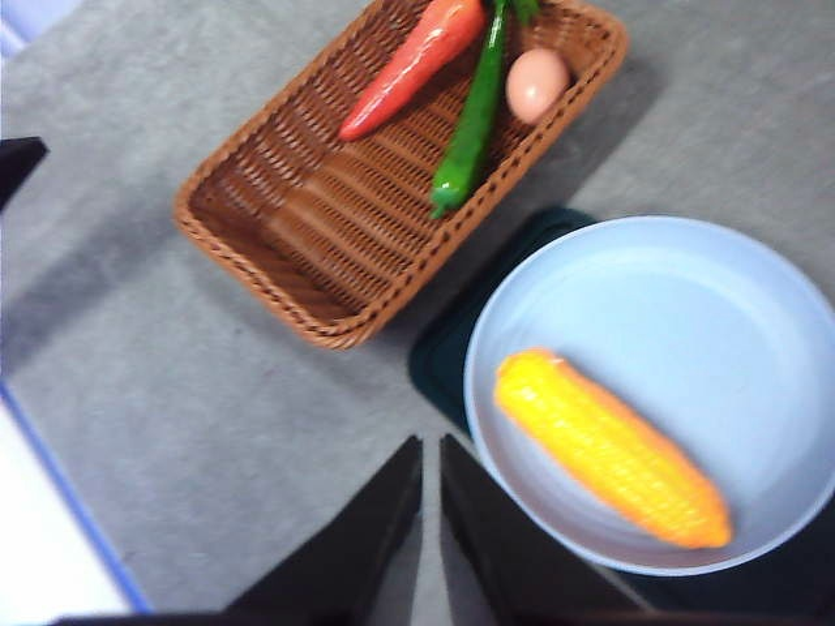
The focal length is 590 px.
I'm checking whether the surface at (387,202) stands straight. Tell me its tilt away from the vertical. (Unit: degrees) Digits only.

88

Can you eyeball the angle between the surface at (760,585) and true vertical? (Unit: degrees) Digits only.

89

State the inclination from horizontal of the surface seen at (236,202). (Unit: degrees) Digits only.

66

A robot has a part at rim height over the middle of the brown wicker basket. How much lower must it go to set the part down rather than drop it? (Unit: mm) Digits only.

50

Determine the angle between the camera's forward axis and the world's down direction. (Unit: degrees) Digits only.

29

